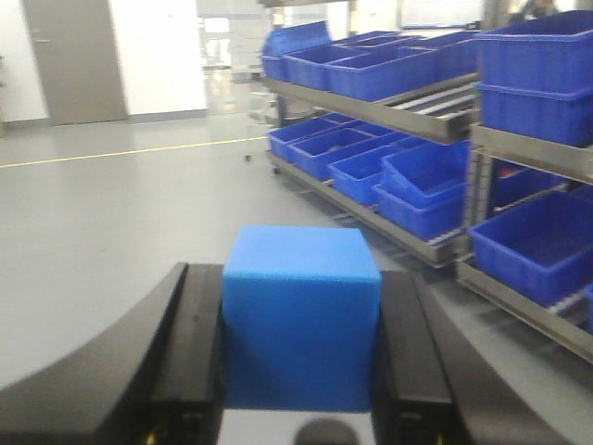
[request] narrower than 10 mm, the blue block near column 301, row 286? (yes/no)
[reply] no
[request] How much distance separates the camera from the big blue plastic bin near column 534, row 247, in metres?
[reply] 1.669 m
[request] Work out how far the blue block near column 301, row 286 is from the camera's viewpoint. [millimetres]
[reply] 94 mm
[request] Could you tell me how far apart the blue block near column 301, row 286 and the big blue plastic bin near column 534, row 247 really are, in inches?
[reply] 71.7 in
